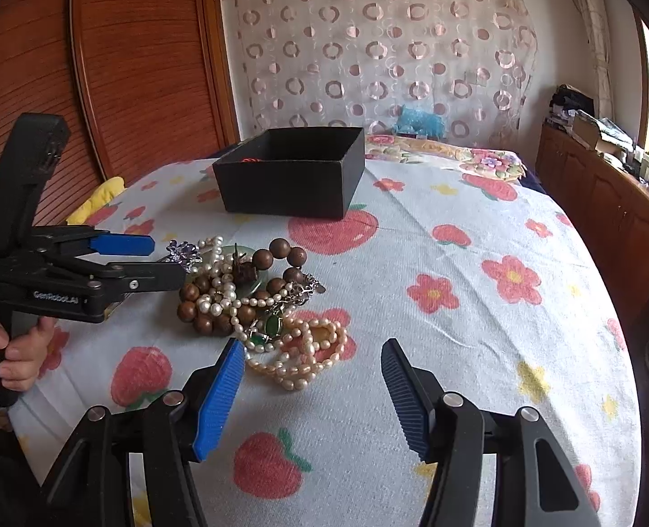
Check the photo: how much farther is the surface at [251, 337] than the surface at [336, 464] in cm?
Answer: 4.9 centimetres
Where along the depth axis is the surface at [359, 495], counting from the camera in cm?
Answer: 8.8 centimetres
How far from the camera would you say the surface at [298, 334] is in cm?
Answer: 14.9 centimetres
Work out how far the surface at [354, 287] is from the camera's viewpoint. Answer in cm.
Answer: 18.4 centimetres
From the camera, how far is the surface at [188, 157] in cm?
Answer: 110.2 centimetres
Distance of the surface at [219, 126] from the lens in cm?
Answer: 125.8 centimetres
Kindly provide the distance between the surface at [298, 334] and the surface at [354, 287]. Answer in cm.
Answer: 5.4 centimetres
